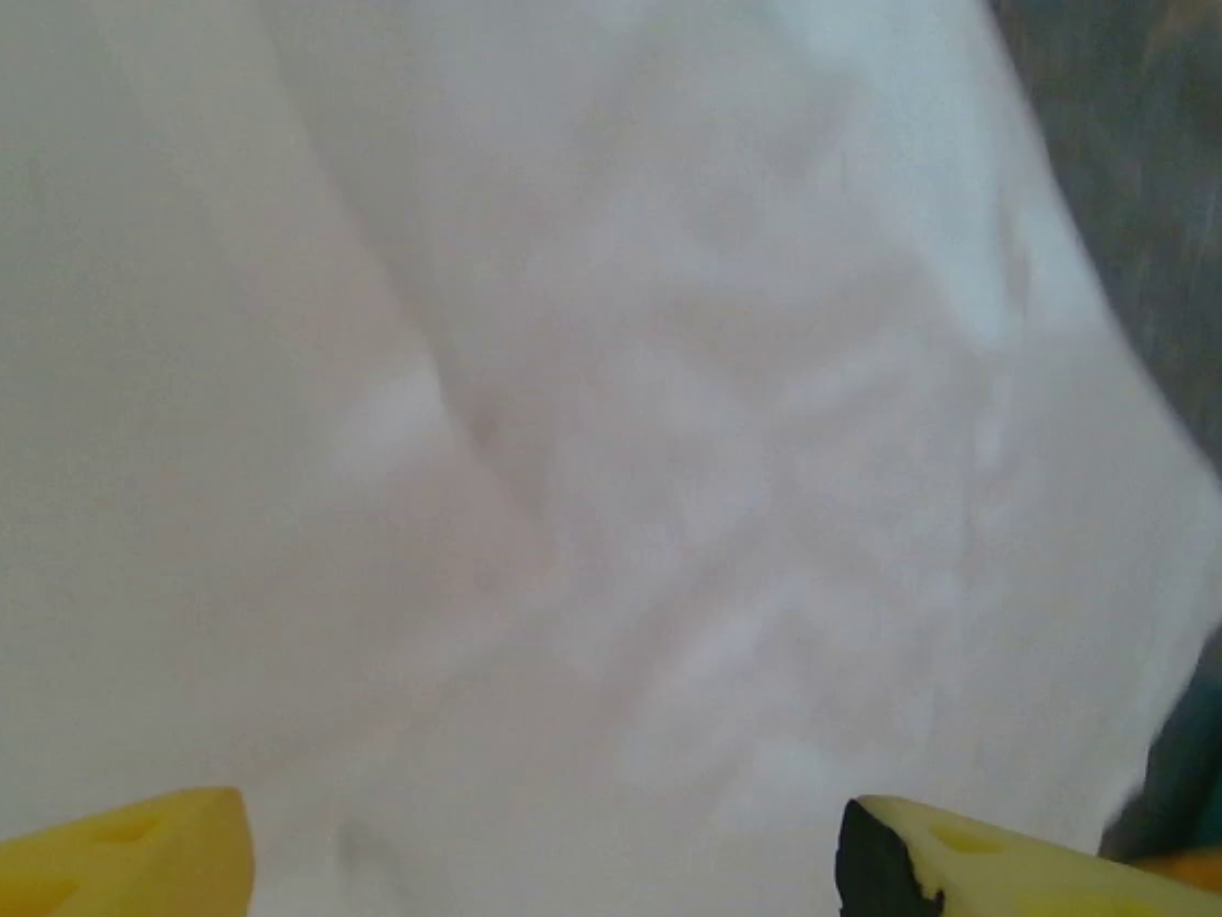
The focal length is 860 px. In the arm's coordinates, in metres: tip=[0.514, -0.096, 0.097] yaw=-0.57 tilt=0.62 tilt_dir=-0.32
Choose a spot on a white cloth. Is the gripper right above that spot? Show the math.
White cloth: at (555, 446)
Going straight down, the gripper lands at: (305, 615)
Offset right in the picture ≈ 0.055 m
Offset up in the picture ≈ 0.024 m
Picture right, in the arm's axes = (cos(yaw), sin(yaw)) = (cos(-0.57), sin(-0.57)) = (0.842, -0.540)
Picture up, in the arm's axes = (-sin(yaw), cos(yaw)) = (0.540, 0.842)
Move = offset right × picture right + offset up × picture up = 0.055 × (0.842, -0.540) + 0.024 × (0.540, 0.842) = (0.059, -0.009) m
New position = tip + move = (0.514, -0.096) + (0.059, -0.009) = (0.573, -0.105) m
Length of the move = √(0.059² + (-0.009)²) = 0.060 m
Lined up (within 0.02 m)? 0.060 ≥ 0.02, so no
